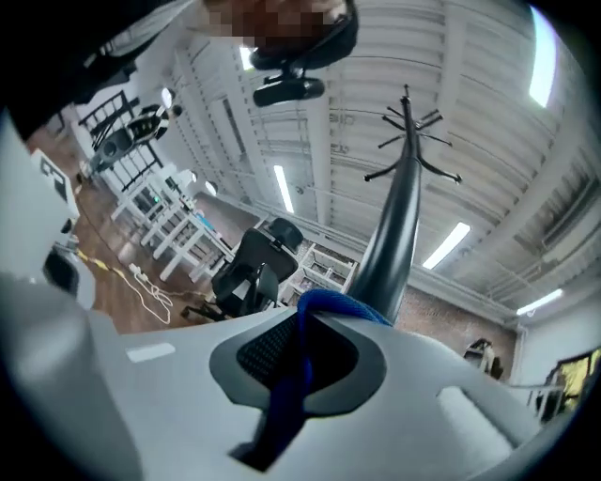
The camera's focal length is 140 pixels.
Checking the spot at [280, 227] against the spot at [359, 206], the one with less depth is the spot at [280, 227].
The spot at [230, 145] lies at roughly 2.96 meters from the camera.
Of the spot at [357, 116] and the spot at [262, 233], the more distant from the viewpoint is the spot at [357, 116].
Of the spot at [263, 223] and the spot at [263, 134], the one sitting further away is the spot at [263, 223].
